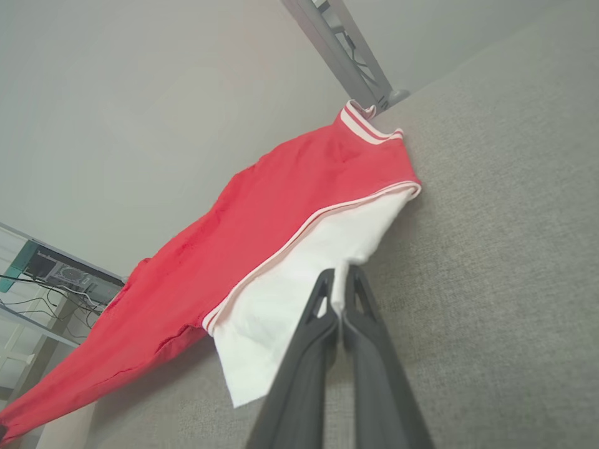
distance camera to the spot at pixel (106,144): 68.4 cm
estimated depth of the spot at pixel (167,268): 39.0 cm
distance camera to the white sleeve at pixel (299,274): 17.8 cm
depth excess of the spot at pixel (287,105) over the spot at pixel (61,381): 26.2 cm
